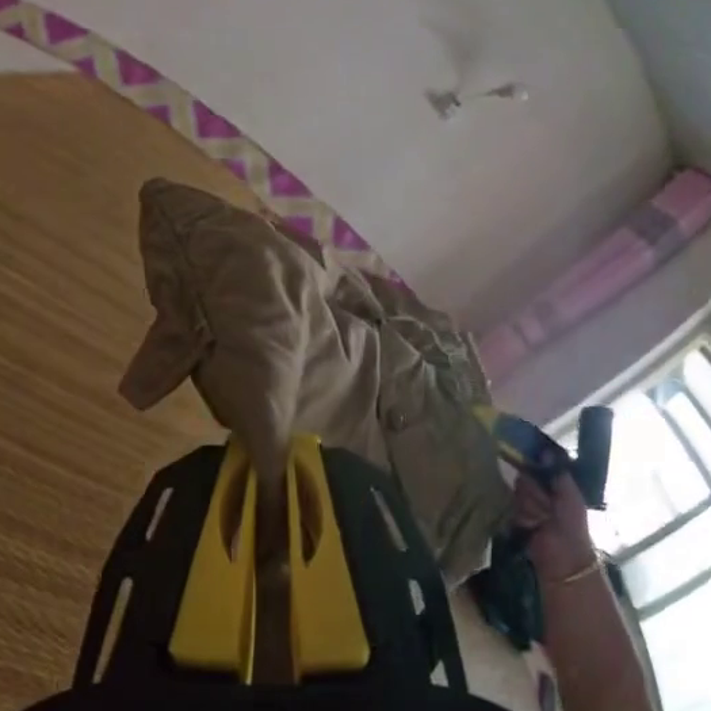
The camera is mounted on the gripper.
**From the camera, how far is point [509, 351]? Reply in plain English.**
I'd estimate 227.2cm.

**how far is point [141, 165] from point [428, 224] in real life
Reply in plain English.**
Somewhere around 155.5cm.

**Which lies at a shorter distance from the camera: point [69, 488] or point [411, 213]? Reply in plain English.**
It looks like point [69, 488] is nearer.

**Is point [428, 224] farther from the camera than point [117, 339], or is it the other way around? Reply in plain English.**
That would be point [428, 224].

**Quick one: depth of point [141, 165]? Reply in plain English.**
About 90.0cm from the camera.

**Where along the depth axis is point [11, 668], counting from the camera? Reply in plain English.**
12.7cm, roughly.

